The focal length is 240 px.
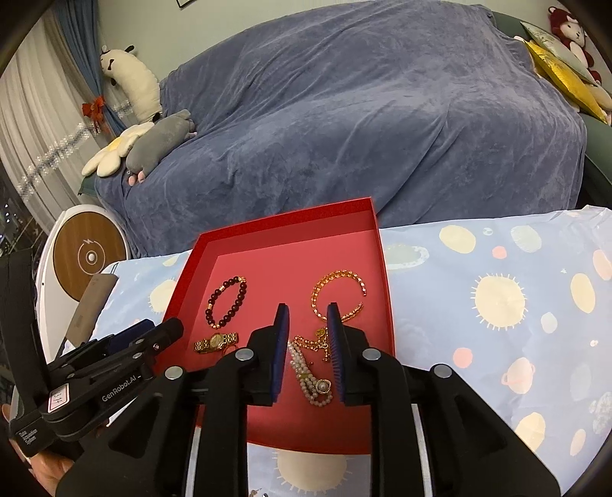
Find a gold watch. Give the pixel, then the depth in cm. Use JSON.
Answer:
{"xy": [215, 341], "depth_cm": 23.8}

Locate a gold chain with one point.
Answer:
[314,342]

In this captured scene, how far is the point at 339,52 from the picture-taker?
73.0cm

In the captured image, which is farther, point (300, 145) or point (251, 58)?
point (251, 58)

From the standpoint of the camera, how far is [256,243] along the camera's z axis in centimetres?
31.8

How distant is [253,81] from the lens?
0.868m

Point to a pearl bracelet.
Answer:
[310, 376]

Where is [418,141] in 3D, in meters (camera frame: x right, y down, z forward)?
(0.307, -0.293, 0.548)

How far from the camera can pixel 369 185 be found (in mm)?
644

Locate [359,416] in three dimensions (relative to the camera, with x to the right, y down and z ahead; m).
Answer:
(0.043, 0.137, 0.153)

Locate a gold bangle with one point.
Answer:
[339,294]

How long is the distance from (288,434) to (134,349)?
142 mm

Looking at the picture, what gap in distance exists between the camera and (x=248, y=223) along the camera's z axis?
11.61 inches

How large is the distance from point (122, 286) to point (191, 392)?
19.01 inches

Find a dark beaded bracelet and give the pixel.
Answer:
[227,301]

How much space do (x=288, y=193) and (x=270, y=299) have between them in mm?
515

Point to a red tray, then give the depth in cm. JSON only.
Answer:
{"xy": [283, 220], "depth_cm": 28.5}

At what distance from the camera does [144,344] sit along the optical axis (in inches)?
4.77

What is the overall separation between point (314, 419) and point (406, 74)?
41.47 inches

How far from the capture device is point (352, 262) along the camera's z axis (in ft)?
0.855

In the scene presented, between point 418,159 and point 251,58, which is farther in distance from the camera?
point 251,58

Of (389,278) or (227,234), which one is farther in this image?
(227,234)

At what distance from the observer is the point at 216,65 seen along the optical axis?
0.947 meters
